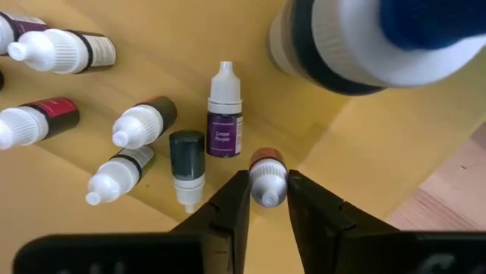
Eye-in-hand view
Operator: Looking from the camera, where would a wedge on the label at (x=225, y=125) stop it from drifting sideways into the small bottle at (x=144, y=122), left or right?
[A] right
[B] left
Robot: B
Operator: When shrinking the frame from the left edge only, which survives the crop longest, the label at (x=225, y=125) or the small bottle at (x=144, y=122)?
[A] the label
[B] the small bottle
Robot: A
